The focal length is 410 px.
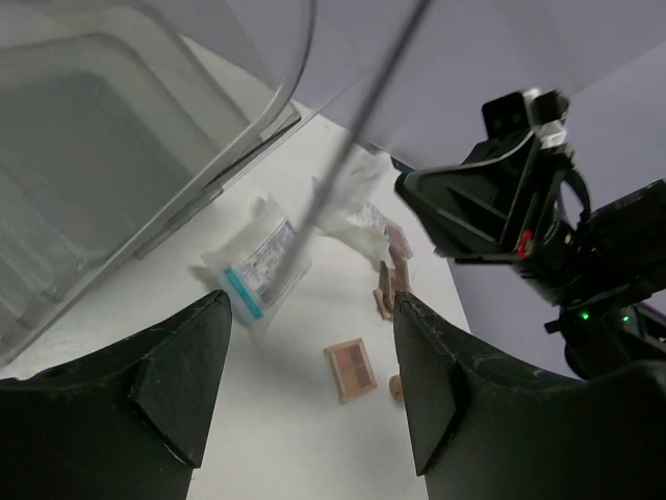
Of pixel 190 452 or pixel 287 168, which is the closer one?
pixel 190 452

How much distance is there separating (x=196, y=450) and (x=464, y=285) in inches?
34.01

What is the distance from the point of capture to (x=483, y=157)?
30.4cm

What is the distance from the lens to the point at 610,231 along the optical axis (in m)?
0.303

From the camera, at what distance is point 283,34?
1.850 ft

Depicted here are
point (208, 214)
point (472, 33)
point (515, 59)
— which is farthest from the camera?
point (515, 59)

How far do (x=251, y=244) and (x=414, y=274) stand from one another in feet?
1.325

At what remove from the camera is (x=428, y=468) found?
3.76 inches

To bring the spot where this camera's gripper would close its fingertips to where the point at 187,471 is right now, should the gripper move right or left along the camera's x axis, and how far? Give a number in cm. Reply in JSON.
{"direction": "left", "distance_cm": 3.1}

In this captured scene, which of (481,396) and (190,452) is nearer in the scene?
(481,396)

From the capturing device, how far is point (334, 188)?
66.1 cm

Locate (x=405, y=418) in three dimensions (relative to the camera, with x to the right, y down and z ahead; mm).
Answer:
(110, 226, 560)

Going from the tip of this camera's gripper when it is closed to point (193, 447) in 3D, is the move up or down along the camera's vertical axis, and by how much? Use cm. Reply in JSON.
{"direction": "down", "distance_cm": 3.5}

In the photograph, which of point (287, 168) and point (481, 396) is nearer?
point (481, 396)

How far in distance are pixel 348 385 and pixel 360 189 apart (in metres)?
0.357

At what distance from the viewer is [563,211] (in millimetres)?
306

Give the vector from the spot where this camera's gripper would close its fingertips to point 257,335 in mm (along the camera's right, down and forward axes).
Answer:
(-67, 70, 285)

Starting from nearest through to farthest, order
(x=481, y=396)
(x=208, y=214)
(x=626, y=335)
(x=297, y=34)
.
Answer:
(x=481, y=396), (x=626, y=335), (x=208, y=214), (x=297, y=34)

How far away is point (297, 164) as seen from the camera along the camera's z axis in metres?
0.615

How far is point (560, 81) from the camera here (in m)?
0.774

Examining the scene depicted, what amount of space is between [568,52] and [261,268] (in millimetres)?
677

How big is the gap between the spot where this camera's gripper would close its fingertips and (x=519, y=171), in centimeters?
20.9

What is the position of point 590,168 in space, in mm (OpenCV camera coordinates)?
(509, -164, 776)

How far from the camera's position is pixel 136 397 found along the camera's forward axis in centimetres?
7.7

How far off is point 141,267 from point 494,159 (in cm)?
30.8

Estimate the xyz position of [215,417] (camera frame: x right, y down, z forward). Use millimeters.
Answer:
(-98, 146, 365)

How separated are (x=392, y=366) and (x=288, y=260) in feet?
0.800
